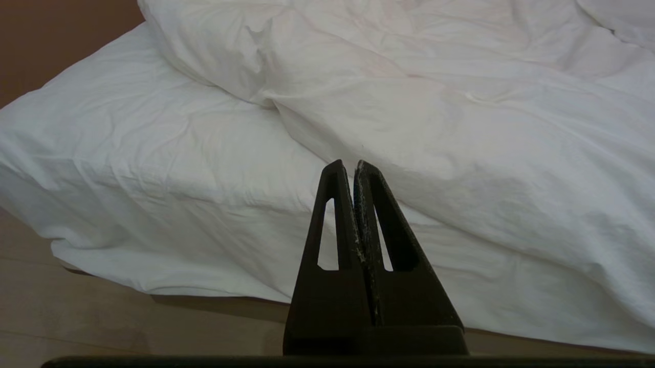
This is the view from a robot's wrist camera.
The point at (439, 219) lies at roughly 0.458 metres from the camera.
The real-world distance between the duvet near (435, 92) and the sheeted mattress near (154, 168) is approximately 0.440 metres.
Along the camera's viewing axis, the point at (164, 305) is 0.909 metres out.
When the point at (148, 168) and the point at (261, 308) are compared by distance to the camera, the closer is the point at (148, 168).
Between the point at (630, 110) and the point at (638, 80), the lens is nearest to the point at (630, 110).
Between the point at (439, 219) and the point at (638, 80), the distance is 0.459 metres.
